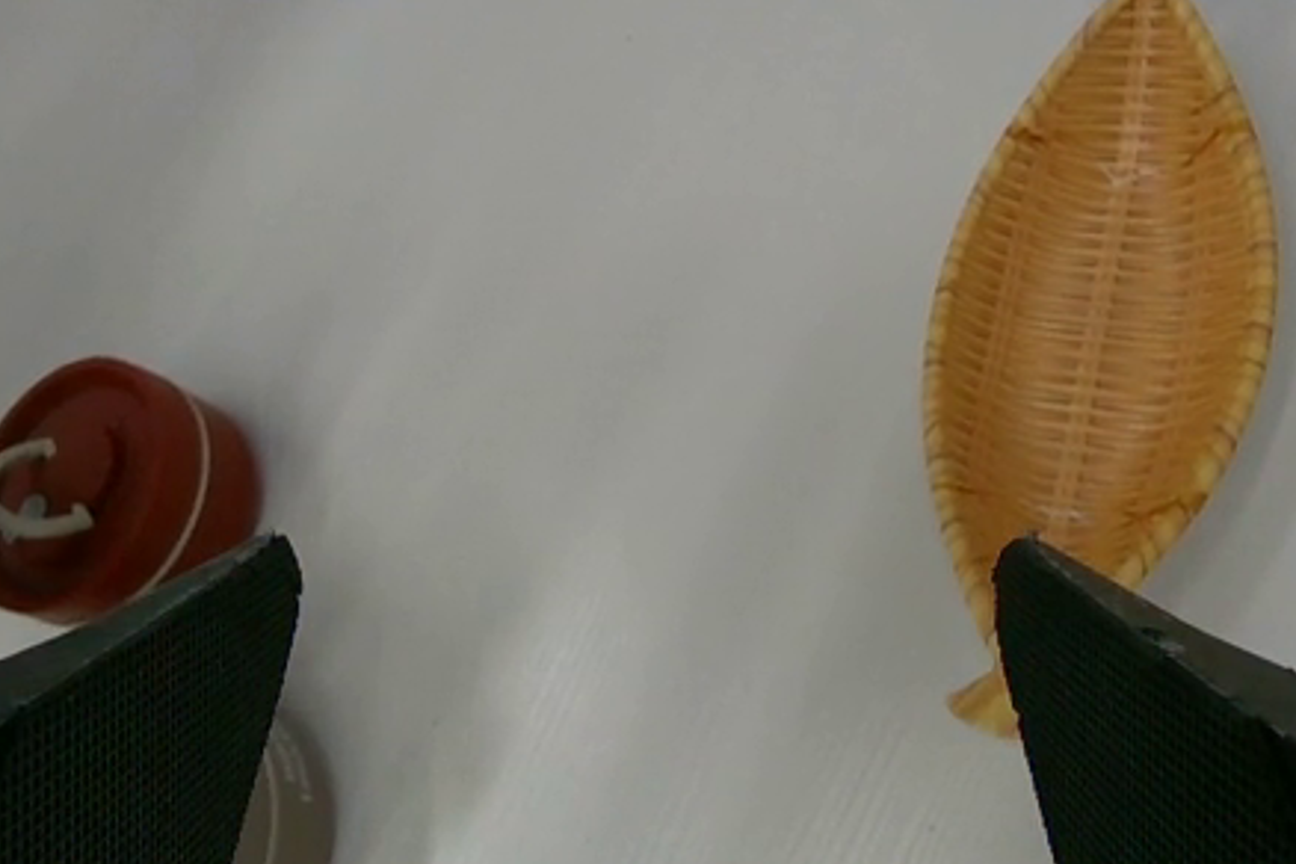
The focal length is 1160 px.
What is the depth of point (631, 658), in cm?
43.3
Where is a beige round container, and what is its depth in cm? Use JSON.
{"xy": [285, 853], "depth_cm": 42.2}
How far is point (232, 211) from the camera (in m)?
0.609
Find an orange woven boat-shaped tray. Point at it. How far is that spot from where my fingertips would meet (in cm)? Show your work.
Where the fingertips would meet: at (639, 555), depth ≈ 14.9 cm
Orange woven boat-shaped tray: at (1099, 341), depth ≈ 40.5 cm
Forward = object depth - fingertip depth = 40.5 - 14.9 = 25.6 cm
Right of the fingertips ≈ 15.4 cm
Down from the fingertips ≈ -4.0 cm
Total distance = √(forward² + right² + down²) = √(25.6² + 15.4² + (-4.0)²) = 30.1 cm
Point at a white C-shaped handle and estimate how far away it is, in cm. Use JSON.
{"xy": [22, 528], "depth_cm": 47.3}
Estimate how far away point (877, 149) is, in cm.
47.5
